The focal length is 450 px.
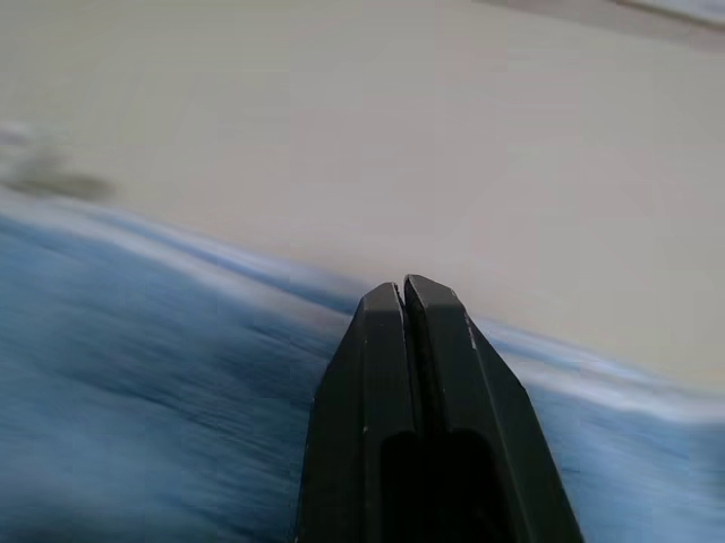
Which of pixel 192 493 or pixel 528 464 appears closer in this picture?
pixel 528 464

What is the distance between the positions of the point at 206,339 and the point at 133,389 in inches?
0.66

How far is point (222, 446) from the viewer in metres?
0.083

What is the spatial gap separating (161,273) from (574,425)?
0.318 feet

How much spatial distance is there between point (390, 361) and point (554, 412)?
4.6 centimetres

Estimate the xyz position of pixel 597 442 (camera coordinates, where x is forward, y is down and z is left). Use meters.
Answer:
(0.090, 0.035, -0.048)

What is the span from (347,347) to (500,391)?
0.082 feet

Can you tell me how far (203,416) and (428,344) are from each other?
0.047 meters

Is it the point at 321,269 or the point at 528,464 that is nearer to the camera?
the point at 528,464

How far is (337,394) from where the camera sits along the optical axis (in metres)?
0.067

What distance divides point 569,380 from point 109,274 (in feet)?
0.348

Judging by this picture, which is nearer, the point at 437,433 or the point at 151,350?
the point at 437,433

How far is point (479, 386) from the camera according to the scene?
0.209ft

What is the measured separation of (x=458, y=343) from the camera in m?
0.070

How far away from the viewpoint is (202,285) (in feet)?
0.337

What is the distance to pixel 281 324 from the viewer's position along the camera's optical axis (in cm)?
9.5

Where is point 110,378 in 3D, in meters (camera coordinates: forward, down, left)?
(0.090, 0.022, 0.050)

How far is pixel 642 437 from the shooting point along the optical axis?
9.1 cm

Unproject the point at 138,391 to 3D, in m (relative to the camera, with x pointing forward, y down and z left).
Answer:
(0.088, 0.024, 0.044)

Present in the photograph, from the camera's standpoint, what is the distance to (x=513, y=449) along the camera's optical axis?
5.8 cm

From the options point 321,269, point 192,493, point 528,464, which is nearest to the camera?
point 528,464

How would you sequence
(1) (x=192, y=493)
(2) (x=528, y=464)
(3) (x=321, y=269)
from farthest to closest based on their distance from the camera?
1. (3) (x=321, y=269)
2. (1) (x=192, y=493)
3. (2) (x=528, y=464)

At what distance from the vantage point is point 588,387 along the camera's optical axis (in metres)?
0.094
